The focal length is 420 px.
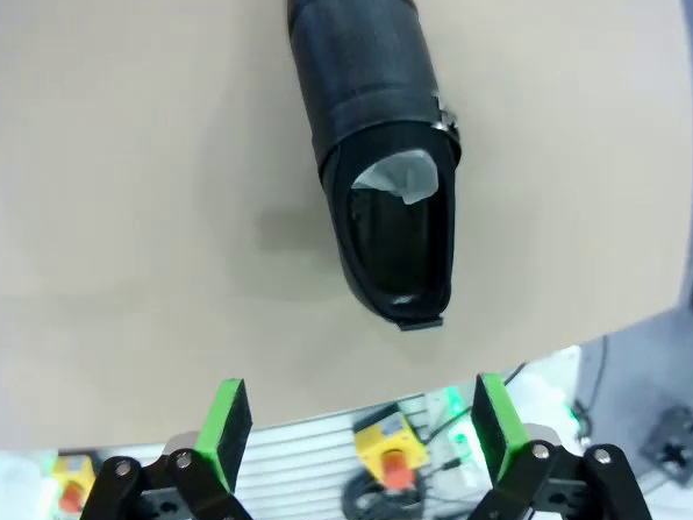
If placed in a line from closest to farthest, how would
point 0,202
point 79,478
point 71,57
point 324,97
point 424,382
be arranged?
point 324,97, point 71,57, point 0,202, point 424,382, point 79,478

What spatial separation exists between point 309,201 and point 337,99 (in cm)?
10.4

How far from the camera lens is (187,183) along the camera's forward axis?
28.5 cm

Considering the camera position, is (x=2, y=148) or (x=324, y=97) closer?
(x=324, y=97)

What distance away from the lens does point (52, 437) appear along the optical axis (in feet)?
1.157

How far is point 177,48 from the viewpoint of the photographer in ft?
0.822

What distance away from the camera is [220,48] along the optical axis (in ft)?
0.837

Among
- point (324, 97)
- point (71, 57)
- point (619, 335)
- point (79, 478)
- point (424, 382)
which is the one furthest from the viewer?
point (619, 335)

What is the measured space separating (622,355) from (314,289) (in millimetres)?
1859

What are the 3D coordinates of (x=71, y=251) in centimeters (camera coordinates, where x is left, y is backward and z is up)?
(22.1, -29.0, 0.7)

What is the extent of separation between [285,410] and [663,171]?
0.432 m

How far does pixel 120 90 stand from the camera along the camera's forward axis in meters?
0.254

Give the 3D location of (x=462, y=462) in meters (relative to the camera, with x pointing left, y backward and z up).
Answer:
(-0.161, -0.531, -0.283)

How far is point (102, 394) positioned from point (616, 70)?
0.550 metres

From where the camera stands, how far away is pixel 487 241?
33.0cm

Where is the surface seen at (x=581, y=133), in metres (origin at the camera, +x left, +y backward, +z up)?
(-0.196, -0.305, 0.107)

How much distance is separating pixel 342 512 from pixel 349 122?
1.963 feet

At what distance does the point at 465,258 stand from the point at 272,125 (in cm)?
18.2

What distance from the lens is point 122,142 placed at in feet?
0.879

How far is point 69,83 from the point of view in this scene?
0.802 ft

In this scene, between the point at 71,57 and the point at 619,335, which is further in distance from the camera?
the point at 619,335

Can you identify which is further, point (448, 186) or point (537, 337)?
point (537, 337)

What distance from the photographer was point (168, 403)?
350mm
